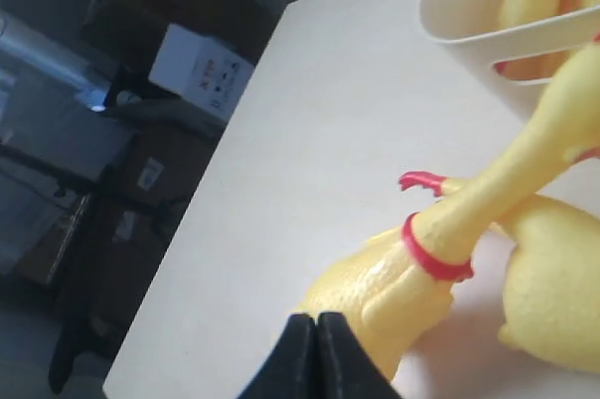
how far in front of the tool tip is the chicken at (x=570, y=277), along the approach 4.0 inches
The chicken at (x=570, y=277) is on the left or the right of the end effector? right
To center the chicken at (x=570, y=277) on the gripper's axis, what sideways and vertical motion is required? right 4.7 inches and down 1.4 inches
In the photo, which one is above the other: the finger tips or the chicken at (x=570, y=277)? the chicken at (x=570, y=277)
